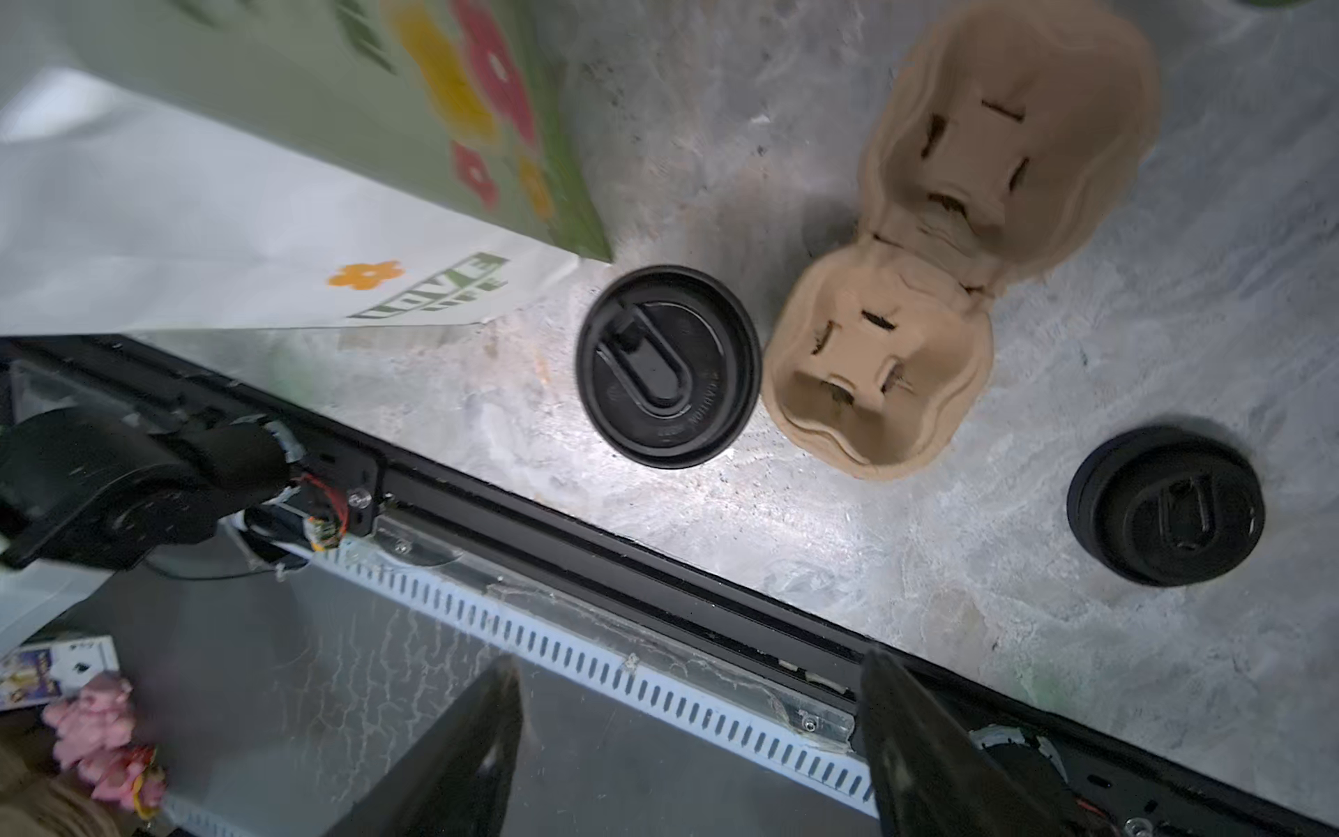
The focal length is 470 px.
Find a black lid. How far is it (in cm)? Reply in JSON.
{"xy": [667, 350], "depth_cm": 20.2}
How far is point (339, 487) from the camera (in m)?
0.38
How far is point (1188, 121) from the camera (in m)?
0.25
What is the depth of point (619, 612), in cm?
37.0
